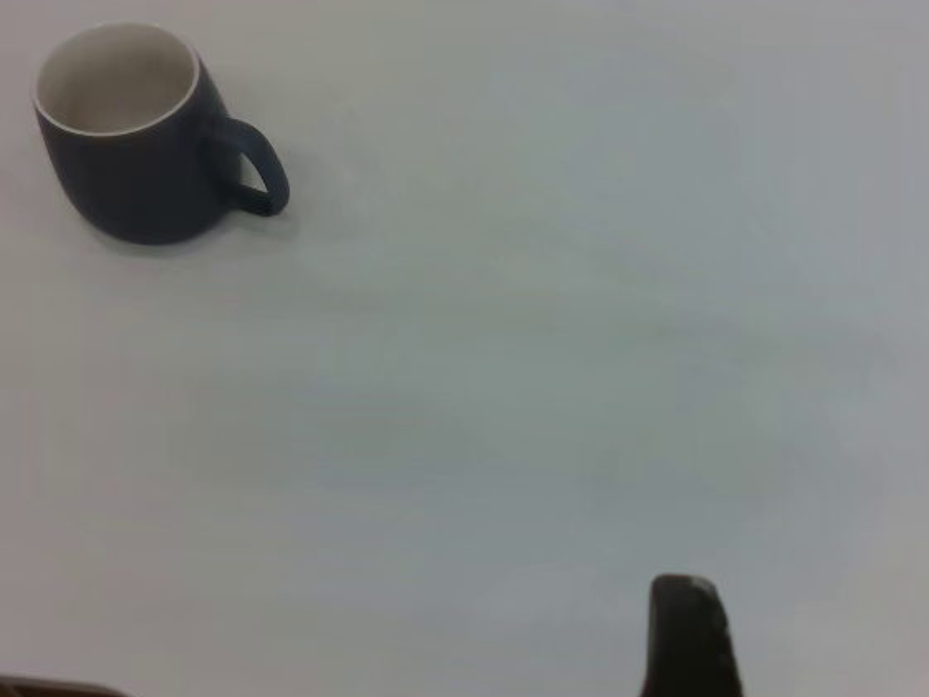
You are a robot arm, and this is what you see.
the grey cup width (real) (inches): 4
